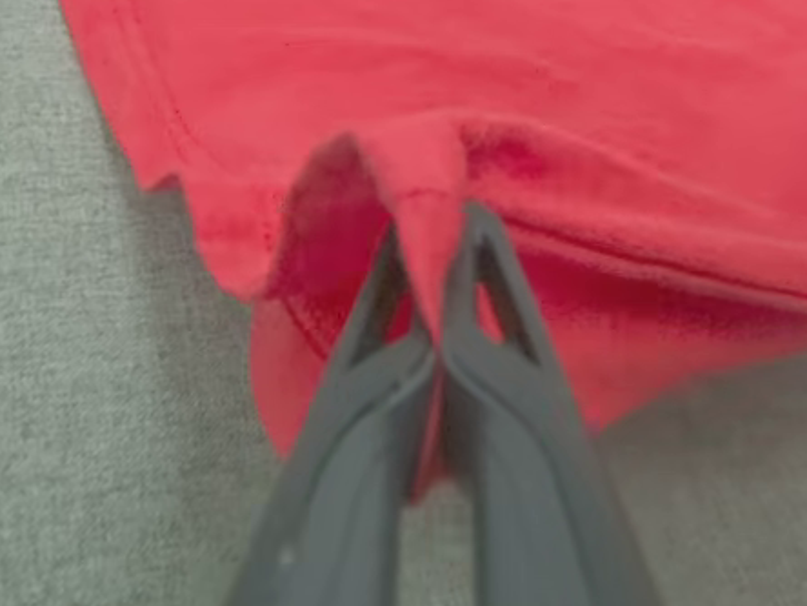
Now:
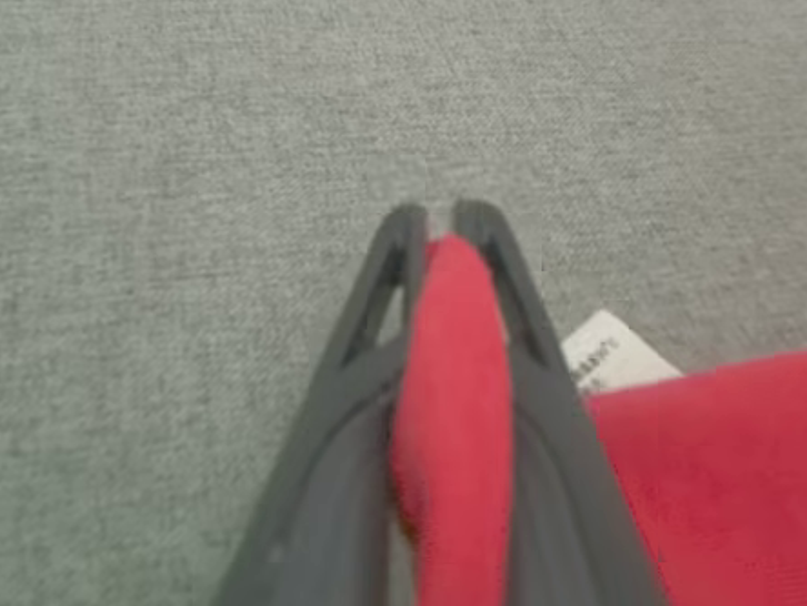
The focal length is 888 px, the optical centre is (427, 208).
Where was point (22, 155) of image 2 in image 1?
out of view
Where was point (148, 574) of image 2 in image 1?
out of view
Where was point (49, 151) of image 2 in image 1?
out of view
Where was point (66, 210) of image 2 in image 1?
out of view
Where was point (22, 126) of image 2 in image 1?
out of view
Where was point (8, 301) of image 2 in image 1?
out of view
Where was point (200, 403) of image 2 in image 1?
out of view
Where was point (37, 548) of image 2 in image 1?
out of view
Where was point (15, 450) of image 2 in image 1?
out of view
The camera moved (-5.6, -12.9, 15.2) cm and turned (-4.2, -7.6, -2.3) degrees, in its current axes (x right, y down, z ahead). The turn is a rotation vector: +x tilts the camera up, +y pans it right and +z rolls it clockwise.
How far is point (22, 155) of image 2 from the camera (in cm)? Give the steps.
Same point in image 1: out of view, so can't triangulate
Estimated depth ≈ 14.0 cm
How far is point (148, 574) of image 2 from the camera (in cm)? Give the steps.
Same point in image 1: out of view, so can't triangulate
Estimated depth ≈ 9.9 cm
